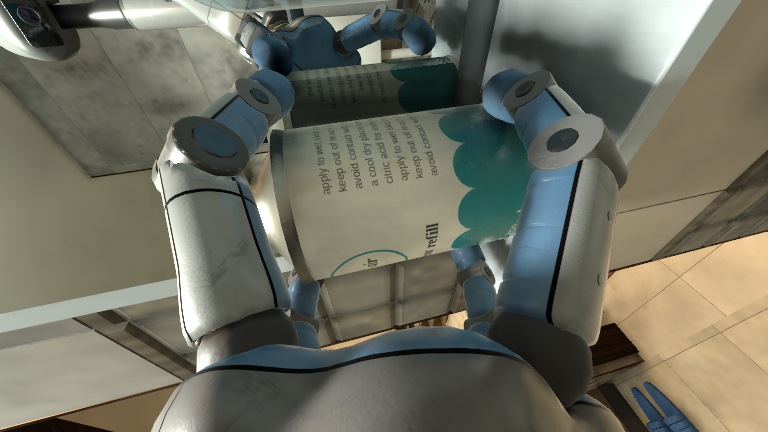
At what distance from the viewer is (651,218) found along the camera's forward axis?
1.064 feet

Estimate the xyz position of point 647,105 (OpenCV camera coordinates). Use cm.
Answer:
(7.0, -2.9, 7.3)

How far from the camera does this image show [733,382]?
1000 mm

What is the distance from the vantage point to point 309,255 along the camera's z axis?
0.09m

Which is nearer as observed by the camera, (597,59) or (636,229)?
(597,59)

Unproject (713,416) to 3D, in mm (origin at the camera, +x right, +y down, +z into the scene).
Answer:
(1294, 787, 1079)

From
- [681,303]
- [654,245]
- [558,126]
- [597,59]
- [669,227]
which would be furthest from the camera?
[681,303]

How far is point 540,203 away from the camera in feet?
0.17

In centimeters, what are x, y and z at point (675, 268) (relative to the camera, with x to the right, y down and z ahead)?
(117.8, 21.2, 111.0)

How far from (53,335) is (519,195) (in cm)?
33.8

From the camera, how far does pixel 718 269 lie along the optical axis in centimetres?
98.2

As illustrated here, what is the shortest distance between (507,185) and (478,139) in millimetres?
20

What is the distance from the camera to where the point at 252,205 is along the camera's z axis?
2.25 inches

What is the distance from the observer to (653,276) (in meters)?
1.20

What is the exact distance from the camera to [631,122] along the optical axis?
77 mm

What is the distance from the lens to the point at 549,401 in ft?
0.11

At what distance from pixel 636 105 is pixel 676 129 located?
0.769 feet

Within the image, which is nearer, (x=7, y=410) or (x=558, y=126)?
(x=558, y=126)

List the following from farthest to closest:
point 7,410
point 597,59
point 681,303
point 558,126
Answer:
point 681,303, point 7,410, point 597,59, point 558,126

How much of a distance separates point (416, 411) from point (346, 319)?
296 mm

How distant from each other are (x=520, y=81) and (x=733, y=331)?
1.56 metres

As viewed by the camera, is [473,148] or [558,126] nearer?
[558,126]

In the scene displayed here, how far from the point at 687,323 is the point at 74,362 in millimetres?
1751
